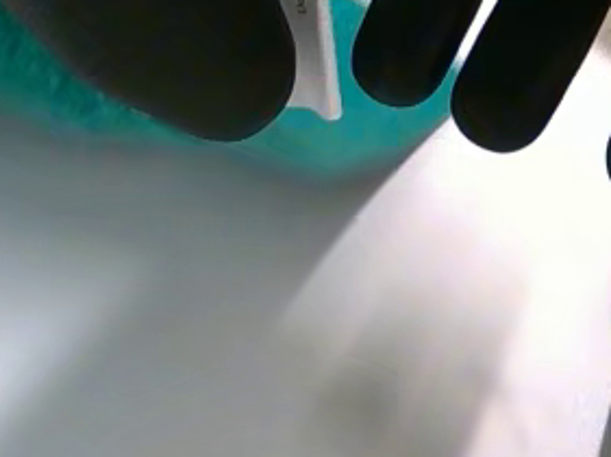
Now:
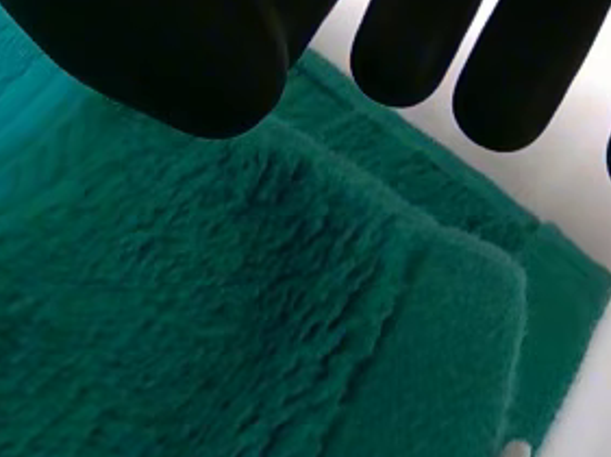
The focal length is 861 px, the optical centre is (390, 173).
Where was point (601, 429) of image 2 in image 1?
[364, 318]
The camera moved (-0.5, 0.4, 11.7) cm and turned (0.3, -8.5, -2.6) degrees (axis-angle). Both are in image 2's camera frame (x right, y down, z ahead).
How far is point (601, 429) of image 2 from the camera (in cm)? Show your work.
Match in image 1: (364, 318)
Lens distortion: small
With the camera's turn undone = (364, 318) rotated by (-0.3, 8.5, 2.6) degrees = (485, 325)
Shift in x = 485 - 601 = -116 px
Pixels from centre = 485 - 390 = 95 px
Depth = (focal length * move right - pixels from centre * move ahead) / shift = (861 * (-0.5) - 95 * 11.7) / (-116) = (-430.5 - 1111.5) / (-116) = -1542 / (-116) = 13.3 cm
